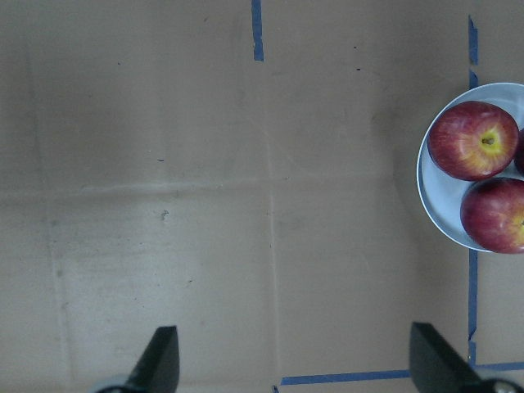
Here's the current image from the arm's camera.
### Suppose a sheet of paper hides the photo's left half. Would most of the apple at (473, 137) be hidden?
no

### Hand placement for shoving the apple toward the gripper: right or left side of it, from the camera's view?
right

